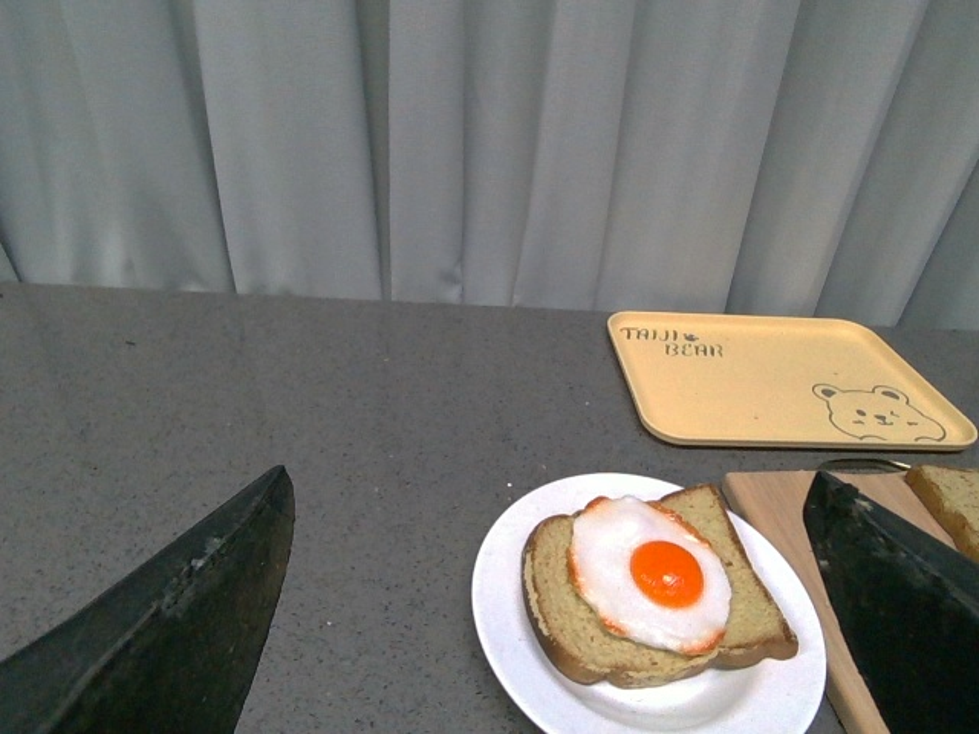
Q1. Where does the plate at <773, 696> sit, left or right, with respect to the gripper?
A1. right

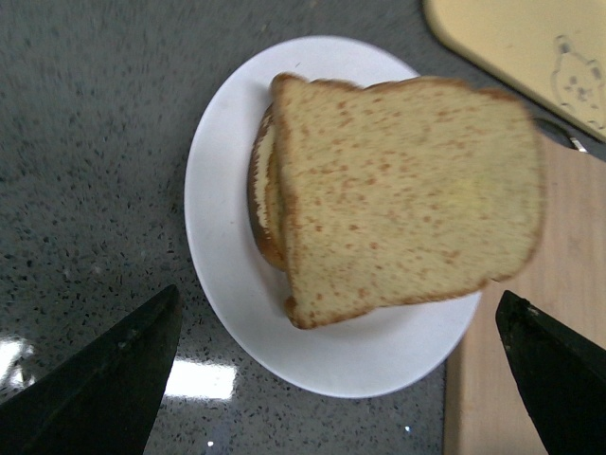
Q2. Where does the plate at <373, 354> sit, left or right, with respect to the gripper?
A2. right

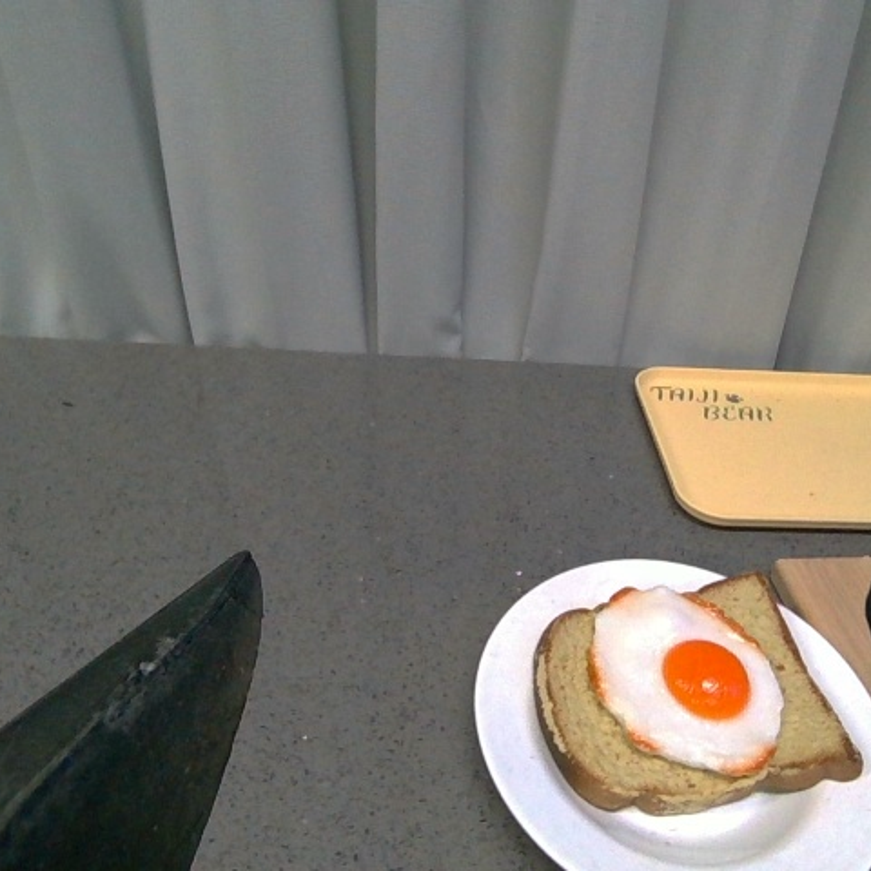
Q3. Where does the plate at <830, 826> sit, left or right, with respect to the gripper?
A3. right

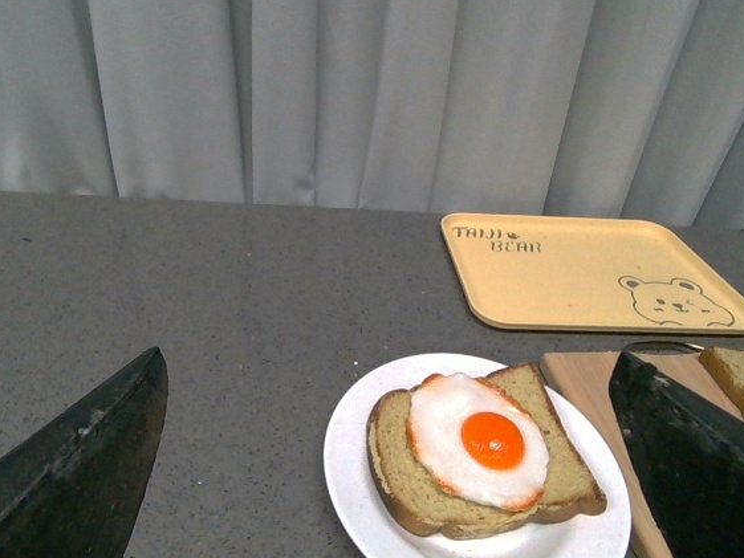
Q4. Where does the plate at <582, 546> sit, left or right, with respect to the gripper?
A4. right

